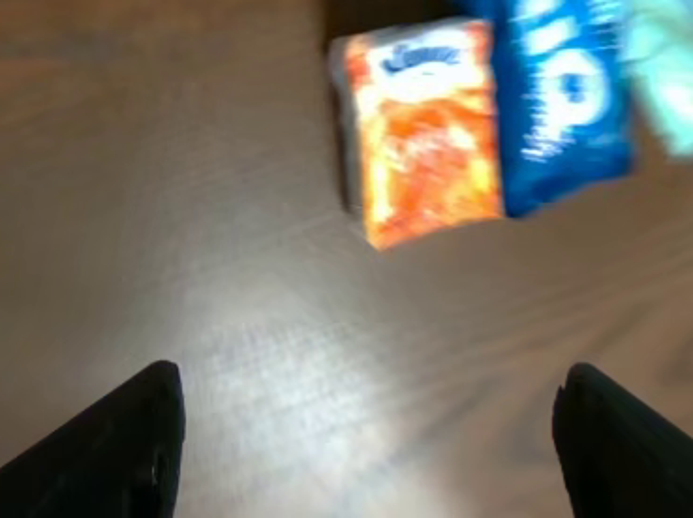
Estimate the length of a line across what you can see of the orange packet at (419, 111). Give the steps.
Actual span: about 7.0 cm
Opposite edges: (409, 26), (435, 229)
Span in the image = sqrt((435 - 409)^2 + (229 - 26)^2) = 205 px
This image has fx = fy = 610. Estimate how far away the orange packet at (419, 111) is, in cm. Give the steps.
Distance from the camera = focal length * actual span / span in the image = 610 * 7.0 / 205 = 20.8 cm
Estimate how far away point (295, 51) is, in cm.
21.4
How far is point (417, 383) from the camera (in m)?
0.263
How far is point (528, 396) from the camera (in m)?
0.285
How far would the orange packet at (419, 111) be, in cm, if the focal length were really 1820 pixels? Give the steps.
Distance from the camera = focal length * actual span / span in the image = 1820 * 7.0 / 205 = 62.1 cm
